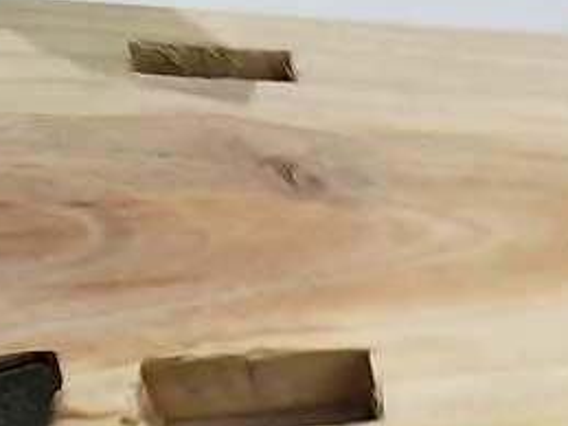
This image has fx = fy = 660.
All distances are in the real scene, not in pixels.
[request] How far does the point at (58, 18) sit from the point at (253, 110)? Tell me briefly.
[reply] Approximately 60 millimetres.
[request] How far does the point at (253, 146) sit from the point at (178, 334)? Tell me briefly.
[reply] Approximately 52 millimetres.
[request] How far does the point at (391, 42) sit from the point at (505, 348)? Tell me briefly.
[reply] Approximately 104 millimetres.
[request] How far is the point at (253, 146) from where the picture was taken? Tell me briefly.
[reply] 149 millimetres.
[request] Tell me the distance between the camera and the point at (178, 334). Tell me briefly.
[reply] Depth: 112 millimetres.
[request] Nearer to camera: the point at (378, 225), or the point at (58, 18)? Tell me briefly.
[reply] The point at (378, 225), it seems.
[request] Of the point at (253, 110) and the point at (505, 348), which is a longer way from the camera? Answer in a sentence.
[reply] The point at (253, 110) is the farther one.
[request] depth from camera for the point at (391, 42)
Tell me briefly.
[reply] Estimated at 189 millimetres.
